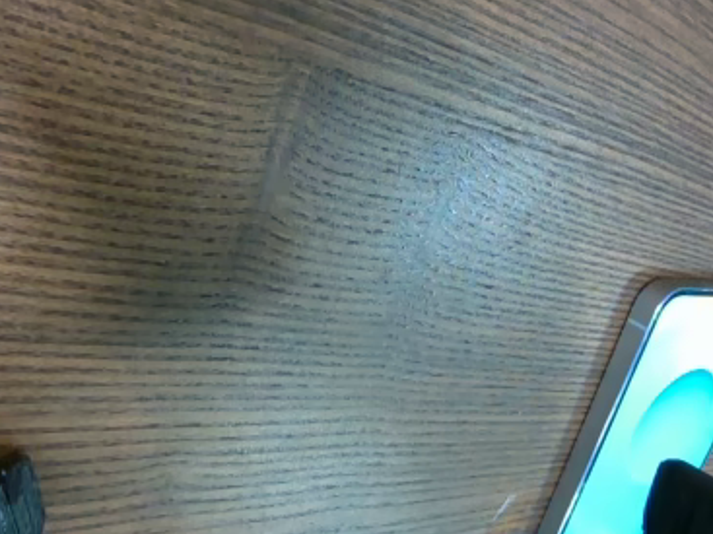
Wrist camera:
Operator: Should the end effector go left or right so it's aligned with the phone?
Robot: right
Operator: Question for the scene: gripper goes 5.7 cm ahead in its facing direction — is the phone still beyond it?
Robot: Yes
